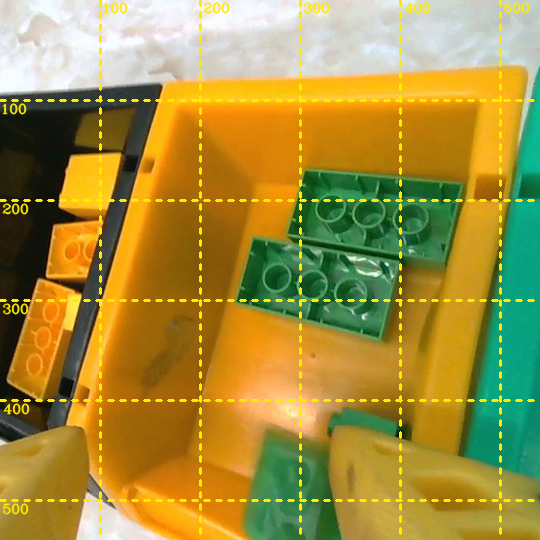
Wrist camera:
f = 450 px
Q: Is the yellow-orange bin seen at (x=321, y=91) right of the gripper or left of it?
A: right
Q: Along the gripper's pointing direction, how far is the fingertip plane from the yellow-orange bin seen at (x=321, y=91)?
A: 86 mm
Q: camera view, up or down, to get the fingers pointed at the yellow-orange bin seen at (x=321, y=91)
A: up
